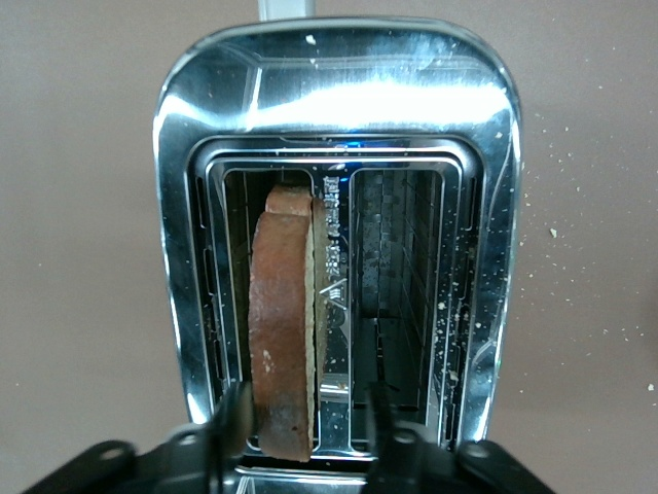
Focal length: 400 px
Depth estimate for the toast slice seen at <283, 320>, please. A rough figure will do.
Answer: 13 cm
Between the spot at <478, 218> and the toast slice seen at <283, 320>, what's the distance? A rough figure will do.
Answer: 9 cm
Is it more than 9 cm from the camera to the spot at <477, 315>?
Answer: Yes
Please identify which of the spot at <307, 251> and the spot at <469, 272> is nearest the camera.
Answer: The spot at <307, 251>
